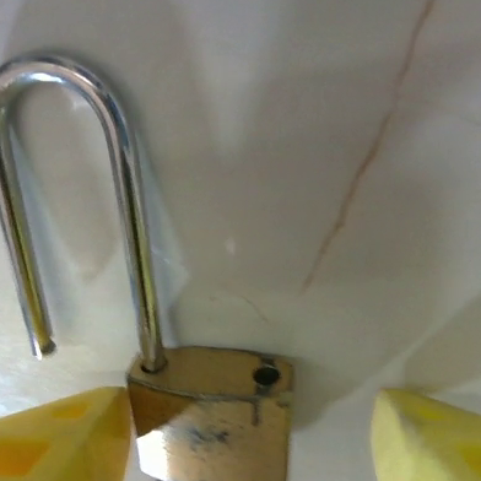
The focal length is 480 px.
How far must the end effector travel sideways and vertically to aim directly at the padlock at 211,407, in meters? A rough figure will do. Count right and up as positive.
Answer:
(-0.01, 0.01)
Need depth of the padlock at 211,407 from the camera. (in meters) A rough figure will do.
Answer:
0.08
